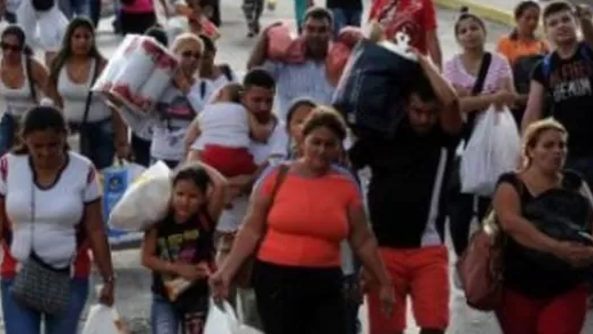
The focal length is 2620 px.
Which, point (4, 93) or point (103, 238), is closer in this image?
point (103, 238)

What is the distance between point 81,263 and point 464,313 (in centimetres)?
403

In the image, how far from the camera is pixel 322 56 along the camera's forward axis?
46.4 feet

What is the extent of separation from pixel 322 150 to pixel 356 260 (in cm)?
74

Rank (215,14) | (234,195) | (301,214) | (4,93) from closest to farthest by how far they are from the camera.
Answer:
(301,214) < (234,195) < (4,93) < (215,14)

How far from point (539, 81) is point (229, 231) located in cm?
197

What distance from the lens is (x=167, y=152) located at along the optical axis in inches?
554

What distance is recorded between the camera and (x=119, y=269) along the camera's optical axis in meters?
15.3

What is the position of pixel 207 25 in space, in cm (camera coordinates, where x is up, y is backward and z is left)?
(93, -1722, 58)

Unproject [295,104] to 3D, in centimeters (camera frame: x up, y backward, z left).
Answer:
(28, -1173, 0)

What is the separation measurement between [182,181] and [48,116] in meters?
1.03

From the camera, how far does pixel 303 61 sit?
555 inches

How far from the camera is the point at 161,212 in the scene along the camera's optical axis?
11.2 m

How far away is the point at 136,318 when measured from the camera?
1391 centimetres

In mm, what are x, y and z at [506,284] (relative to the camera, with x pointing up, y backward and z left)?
(-469, -10511, -840)

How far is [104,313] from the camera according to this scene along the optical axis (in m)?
10.7

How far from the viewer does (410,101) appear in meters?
11.1

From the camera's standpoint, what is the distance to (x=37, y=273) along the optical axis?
33.7 feet

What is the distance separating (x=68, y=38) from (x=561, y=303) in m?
5.39

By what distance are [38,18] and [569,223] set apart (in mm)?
13227

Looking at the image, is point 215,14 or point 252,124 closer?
point 252,124

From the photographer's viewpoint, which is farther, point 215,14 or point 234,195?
point 215,14

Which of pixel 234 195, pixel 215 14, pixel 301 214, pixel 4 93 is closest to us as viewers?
pixel 301 214
